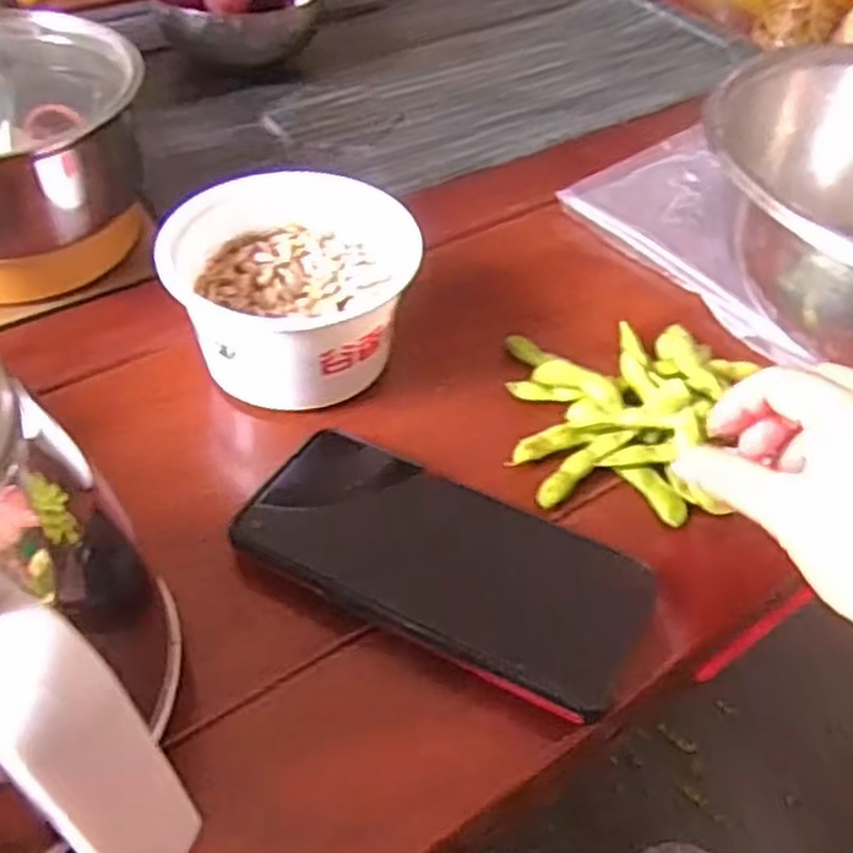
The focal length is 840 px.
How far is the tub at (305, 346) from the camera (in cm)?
41.6
